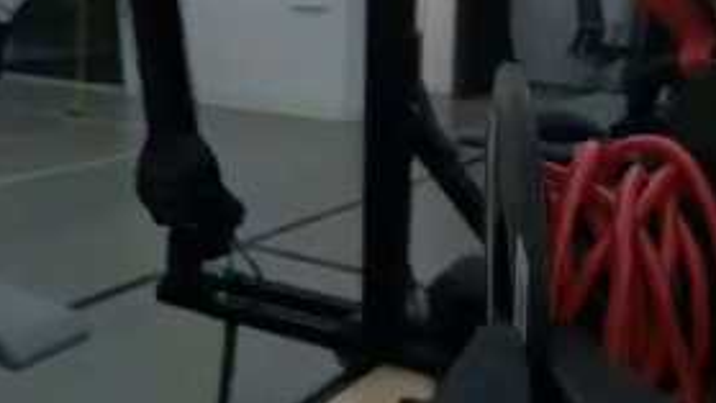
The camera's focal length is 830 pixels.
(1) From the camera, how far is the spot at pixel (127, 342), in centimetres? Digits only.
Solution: 269
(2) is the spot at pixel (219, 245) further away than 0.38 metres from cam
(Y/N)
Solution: Y
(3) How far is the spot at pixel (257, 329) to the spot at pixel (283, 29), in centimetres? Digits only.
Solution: 497
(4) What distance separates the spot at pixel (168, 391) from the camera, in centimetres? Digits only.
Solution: 239
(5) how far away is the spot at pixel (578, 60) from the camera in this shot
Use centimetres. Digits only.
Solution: 557
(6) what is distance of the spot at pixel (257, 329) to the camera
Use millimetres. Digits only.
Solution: 841
